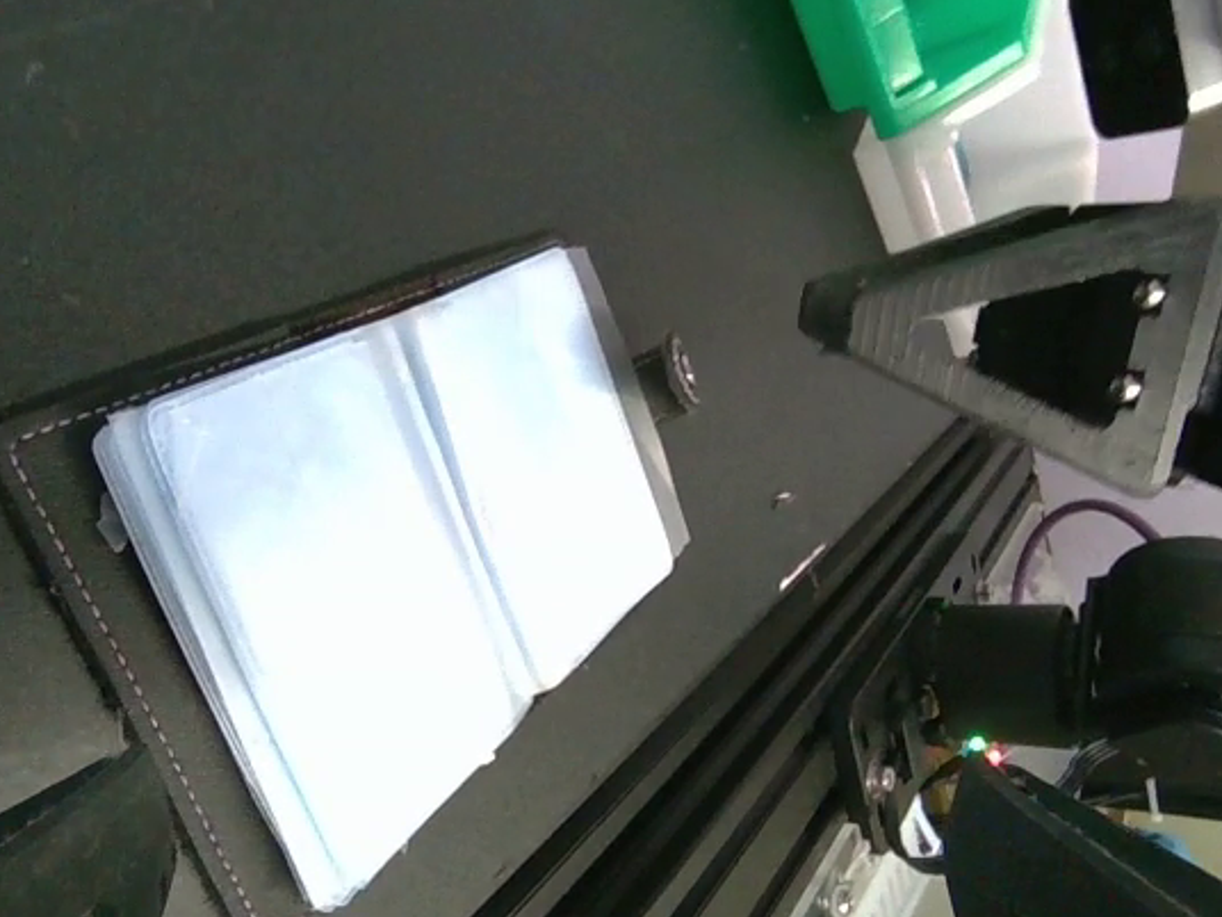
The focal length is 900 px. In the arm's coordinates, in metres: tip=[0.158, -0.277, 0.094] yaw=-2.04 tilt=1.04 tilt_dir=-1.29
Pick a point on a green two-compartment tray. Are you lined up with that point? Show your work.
Green two-compartment tray: at (944, 19)
Where the gripper would land, going straight down: (169, 754)
Gap right in the picture ≈ 0.321 m
Gap up in the picture ≈ 0.311 m
Picture right, in the arm's axes = (cos(yaw), sin(yaw)) = (cos(-2.04), sin(-2.04)) = (-0.452, -0.892)
Picture up, in the arm's axes = (-sin(yaw), cos(yaw)) = (0.892, -0.452)
Move = gap right × picture right + gap up × picture up = 0.321 × (-0.452, -0.892) + 0.311 × (0.892, -0.452) = (0.132, -0.427) m
Target = tip + move = (0.158, -0.277) + (0.132, -0.427) = (0.290, -0.704) m
Distance to move = √(0.132² + (-0.427)²) = 0.447 m
Lined up (within 0.02 m)? 0.447 ≥ 0.02, so no
